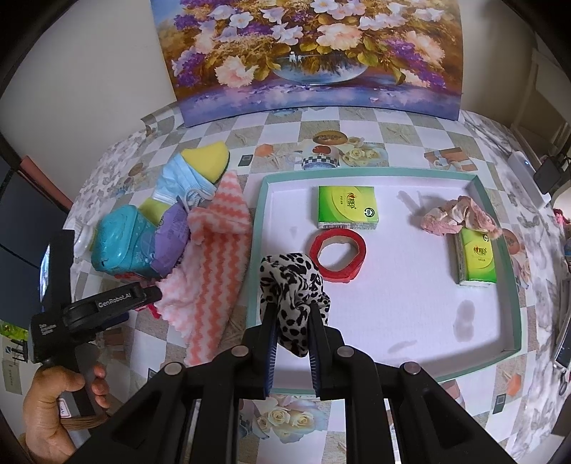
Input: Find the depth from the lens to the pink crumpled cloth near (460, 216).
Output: 17.5 cm
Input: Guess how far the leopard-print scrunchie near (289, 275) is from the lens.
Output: 11.6 cm
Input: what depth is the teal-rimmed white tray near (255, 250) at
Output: 22.3 cm
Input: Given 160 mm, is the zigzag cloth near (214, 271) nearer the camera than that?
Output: no
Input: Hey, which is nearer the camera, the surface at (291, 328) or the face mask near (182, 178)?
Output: the surface at (291, 328)
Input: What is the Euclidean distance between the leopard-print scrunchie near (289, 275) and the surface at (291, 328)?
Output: 2.8 cm
